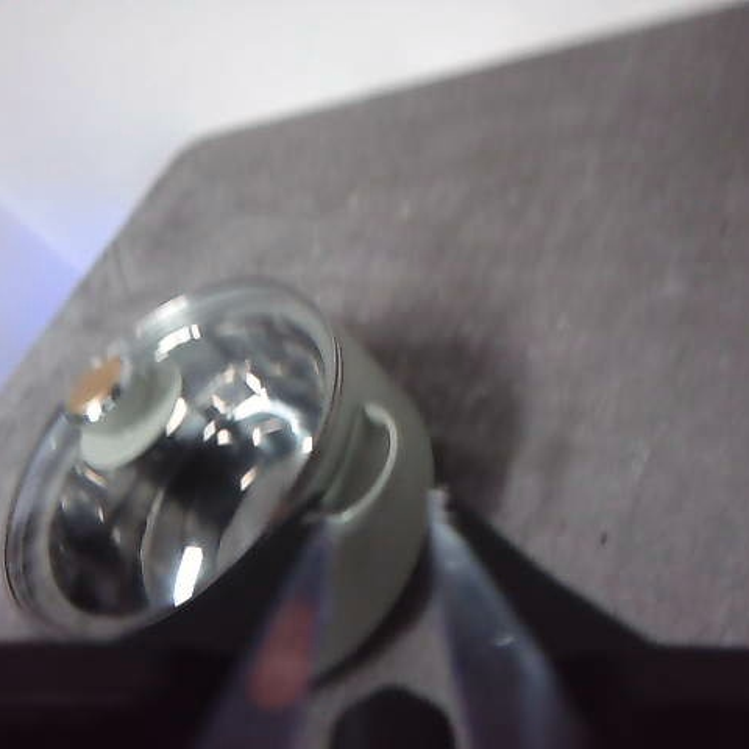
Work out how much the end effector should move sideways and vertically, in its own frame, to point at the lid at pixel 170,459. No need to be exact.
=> left 0.15 m / down 0.17 m
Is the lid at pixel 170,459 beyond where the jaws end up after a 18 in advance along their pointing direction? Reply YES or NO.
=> NO
